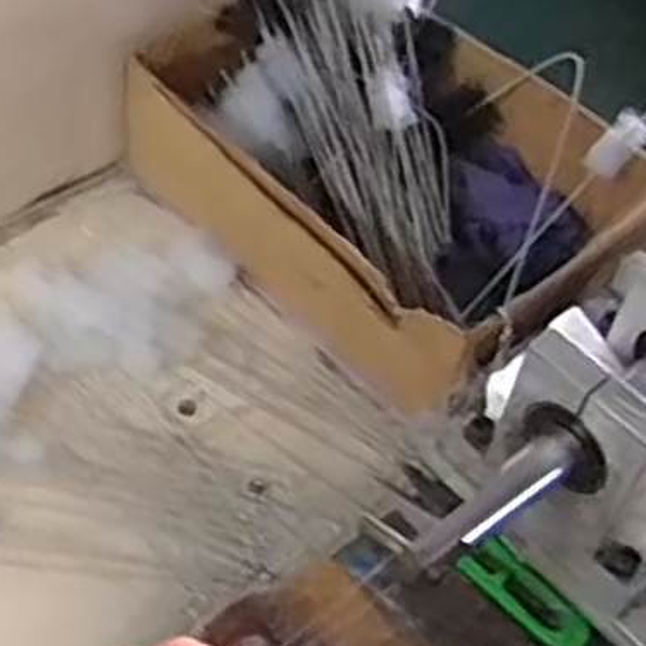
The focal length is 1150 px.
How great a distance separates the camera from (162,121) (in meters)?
0.67

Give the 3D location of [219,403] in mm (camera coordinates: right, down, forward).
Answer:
(-58, 45, 638)

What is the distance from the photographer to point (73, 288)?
0.64 meters

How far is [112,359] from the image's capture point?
636 mm

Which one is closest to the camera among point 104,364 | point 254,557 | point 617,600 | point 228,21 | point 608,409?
point 608,409

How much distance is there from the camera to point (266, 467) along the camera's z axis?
61.6cm

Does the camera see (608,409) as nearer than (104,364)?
Yes

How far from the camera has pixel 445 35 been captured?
714mm

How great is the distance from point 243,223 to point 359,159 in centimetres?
7.6

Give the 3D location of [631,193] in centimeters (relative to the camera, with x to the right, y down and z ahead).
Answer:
(17.3, -7.3, 66.6)

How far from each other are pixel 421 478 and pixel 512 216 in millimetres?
190

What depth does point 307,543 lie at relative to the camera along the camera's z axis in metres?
0.58

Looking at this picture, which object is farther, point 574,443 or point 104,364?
point 104,364

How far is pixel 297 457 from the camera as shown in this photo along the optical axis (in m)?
0.62

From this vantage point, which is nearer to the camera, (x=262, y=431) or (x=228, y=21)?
(x=262, y=431)

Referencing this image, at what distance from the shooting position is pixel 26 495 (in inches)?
22.65

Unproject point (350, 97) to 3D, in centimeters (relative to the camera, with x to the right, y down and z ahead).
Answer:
(1.6, -13.4, 68.6)

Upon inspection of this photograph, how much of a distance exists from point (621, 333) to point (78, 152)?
14.51 inches

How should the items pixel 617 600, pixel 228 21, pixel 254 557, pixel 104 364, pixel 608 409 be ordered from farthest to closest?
pixel 228 21 > pixel 104 364 > pixel 254 557 > pixel 617 600 > pixel 608 409

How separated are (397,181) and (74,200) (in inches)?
8.14

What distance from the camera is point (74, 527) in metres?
0.57

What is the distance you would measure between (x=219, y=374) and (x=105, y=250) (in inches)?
4.27

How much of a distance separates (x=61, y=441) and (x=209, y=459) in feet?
0.26
